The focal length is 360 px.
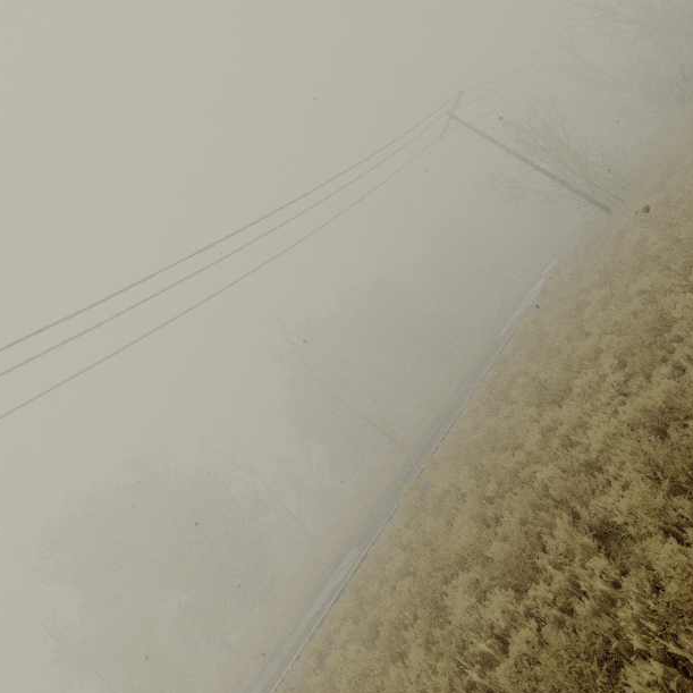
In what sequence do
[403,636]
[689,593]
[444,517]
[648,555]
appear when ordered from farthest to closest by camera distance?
[444,517]
[403,636]
[648,555]
[689,593]

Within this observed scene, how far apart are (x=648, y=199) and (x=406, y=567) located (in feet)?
59.4

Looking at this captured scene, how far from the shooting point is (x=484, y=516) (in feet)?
27.3

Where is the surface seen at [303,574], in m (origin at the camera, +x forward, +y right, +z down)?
(27.32, -3.24, 17.12)

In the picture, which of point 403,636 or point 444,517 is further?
point 444,517

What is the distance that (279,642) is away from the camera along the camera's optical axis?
1685 cm

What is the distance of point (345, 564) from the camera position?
1674 centimetres

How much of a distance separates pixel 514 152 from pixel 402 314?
84.1 ft

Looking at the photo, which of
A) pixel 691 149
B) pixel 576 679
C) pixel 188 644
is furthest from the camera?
pixel 188 644

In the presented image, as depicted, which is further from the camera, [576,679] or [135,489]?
[135,489]

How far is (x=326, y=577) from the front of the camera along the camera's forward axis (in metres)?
18.2

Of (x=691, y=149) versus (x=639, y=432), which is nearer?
(x=639, y=432)

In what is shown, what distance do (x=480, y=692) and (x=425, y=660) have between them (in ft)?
5.50

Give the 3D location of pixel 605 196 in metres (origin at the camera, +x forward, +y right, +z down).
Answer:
(23.58, 16.63, -9.65)

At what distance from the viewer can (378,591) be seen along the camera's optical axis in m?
10.6

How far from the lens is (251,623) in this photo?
31991 millimetres

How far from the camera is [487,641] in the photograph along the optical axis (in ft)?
17.7

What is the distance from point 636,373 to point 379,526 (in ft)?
42.5

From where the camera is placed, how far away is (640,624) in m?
3.81

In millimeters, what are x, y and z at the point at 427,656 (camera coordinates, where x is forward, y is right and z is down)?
(6473, 1423, 5471)
